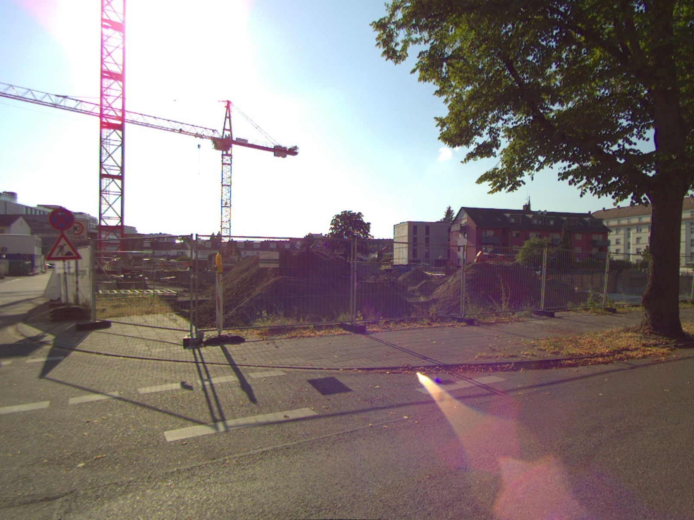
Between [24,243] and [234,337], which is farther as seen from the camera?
[24,243]

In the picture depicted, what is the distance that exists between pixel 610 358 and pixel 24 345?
10.4 metres

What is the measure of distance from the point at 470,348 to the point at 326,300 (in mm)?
7631

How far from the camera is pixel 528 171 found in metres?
14.6

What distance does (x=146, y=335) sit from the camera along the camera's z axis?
334 inches

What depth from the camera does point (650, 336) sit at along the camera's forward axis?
9.44m

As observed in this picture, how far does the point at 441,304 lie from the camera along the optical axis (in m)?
25.1

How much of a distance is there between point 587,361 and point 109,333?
899 cm

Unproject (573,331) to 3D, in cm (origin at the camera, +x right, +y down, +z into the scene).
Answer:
(525, 161, 995)

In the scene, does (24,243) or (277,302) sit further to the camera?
(24,243)

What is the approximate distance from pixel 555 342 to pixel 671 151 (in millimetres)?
5516

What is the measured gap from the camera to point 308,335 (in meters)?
8.64

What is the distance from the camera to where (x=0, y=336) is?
842 centimetres

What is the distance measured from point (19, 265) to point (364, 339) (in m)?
70.6

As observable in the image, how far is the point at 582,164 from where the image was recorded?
9.77 metres

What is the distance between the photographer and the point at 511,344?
26.9ft

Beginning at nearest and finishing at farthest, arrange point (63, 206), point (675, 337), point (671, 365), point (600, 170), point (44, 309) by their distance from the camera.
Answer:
point (671, 365), point (675, 337), point (600, 170), point (63, 206), point (44, 309)

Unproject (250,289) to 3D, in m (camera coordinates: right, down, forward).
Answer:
(-3.51, 1.05, 15.48)

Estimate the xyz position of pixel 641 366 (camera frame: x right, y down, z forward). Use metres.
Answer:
(4.74, 1.65, 6.91)

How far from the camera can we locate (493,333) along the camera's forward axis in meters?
9.37

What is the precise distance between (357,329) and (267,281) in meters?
6.66

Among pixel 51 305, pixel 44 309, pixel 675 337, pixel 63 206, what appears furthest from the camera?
pixel 51 305

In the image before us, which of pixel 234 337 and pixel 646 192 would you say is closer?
pixel 234 337
